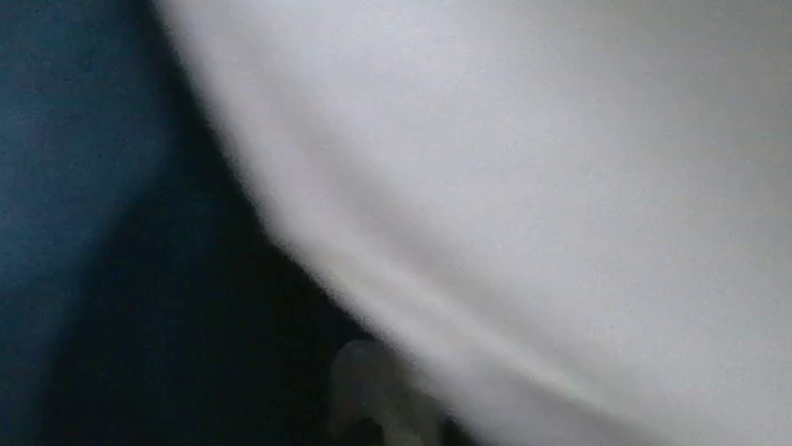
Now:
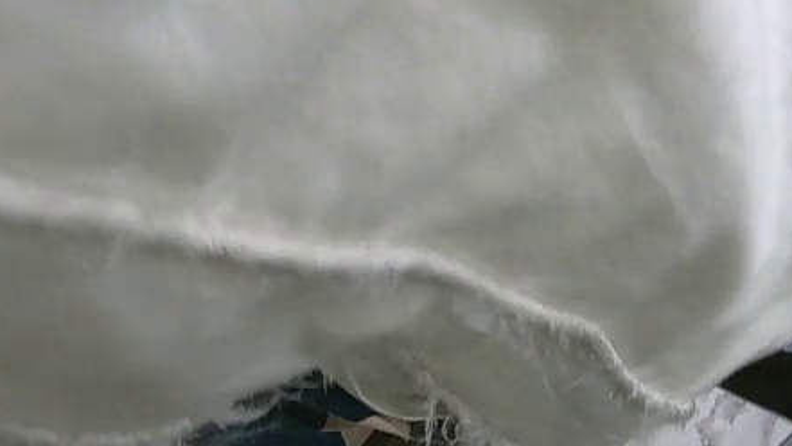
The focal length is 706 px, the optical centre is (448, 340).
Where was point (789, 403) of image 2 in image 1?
moved
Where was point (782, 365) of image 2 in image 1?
moved
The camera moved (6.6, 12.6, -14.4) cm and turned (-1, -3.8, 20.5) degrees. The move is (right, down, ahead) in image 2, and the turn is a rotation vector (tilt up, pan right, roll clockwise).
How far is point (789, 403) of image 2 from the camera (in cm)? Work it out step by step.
Match in image 1: it moved, so can't triangulate
Depth ≈ 18.9 cm
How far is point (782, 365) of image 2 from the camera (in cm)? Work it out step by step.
Match in image 1: it moved, so can't triangulate
Depth ≈ 19.3 cm
